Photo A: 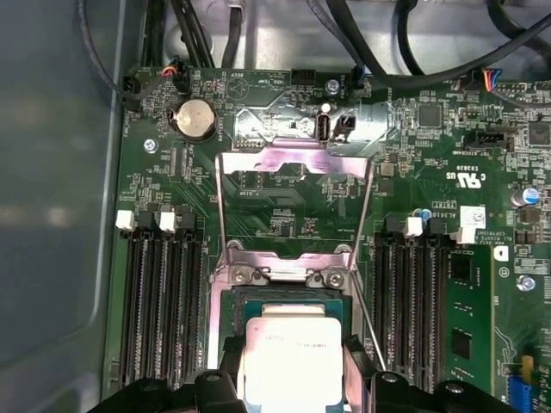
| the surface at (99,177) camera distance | 165 mm |
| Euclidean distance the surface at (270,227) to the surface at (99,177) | 87 mm |
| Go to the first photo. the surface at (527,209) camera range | 171 mm |
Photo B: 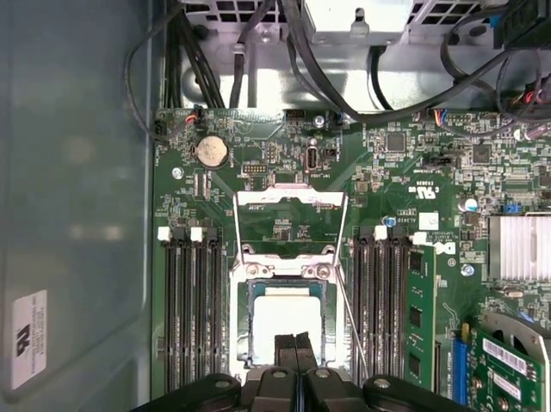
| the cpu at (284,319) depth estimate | 218 mm |
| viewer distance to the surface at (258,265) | 223 mm |
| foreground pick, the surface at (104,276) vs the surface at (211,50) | The surface at (104,276) |
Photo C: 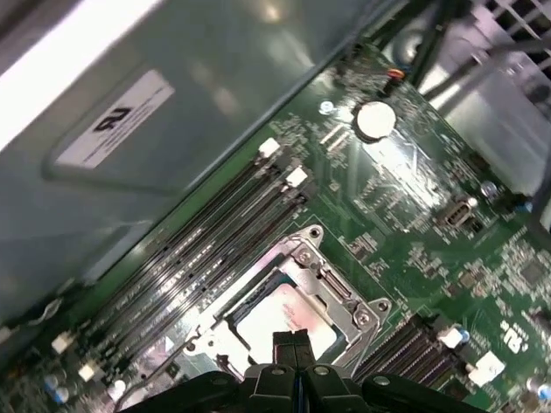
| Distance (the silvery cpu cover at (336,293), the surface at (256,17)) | 141 mm |
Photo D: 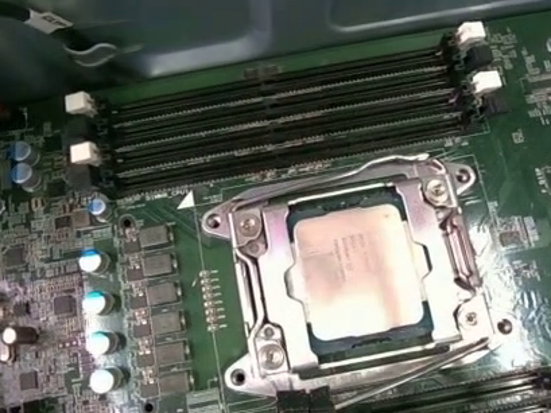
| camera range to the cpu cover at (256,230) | 191 mm |
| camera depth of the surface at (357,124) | 203 mm |
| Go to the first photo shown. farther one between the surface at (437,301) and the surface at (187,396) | The surface at (437,301) |
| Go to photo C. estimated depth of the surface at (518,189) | 207 mm |
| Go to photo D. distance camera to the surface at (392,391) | 180 mm |
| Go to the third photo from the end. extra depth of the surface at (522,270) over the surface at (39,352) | 94 mm |
